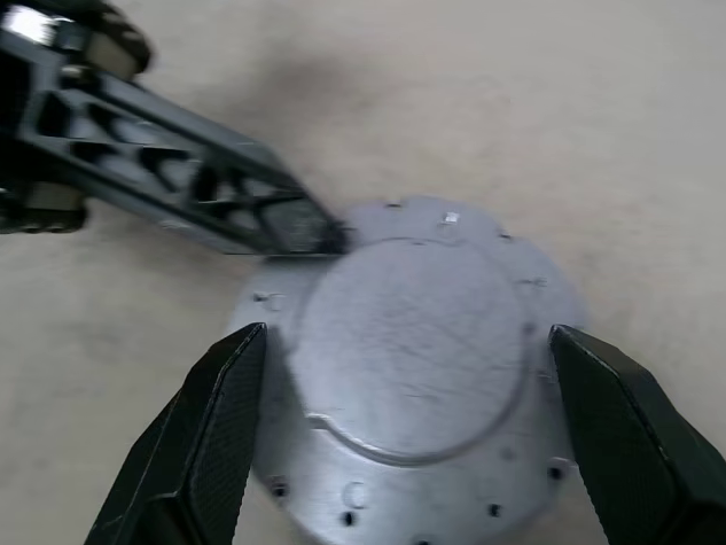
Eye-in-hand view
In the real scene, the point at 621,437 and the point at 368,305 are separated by 2 in, point to point.
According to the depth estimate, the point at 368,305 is 4 in from the camera.
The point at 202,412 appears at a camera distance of 3 in.
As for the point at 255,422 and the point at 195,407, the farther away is the point at 255,422.
